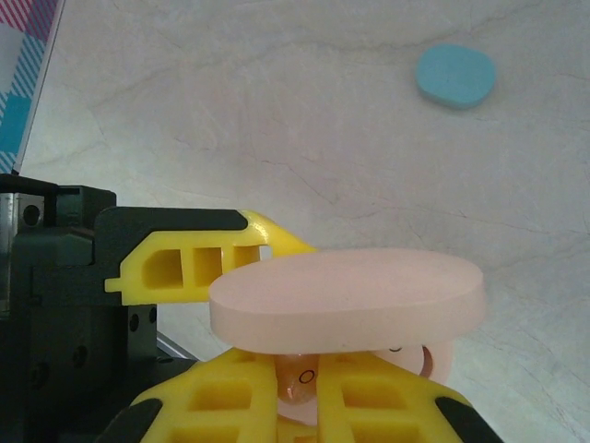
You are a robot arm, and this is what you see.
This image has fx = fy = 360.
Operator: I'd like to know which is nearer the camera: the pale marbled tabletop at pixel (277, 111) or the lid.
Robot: the lid
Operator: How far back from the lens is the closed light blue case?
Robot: approx. 28.0 cm
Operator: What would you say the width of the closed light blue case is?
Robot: approx. 5.9 cm
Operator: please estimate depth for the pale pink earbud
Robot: approx. 8.6 cm
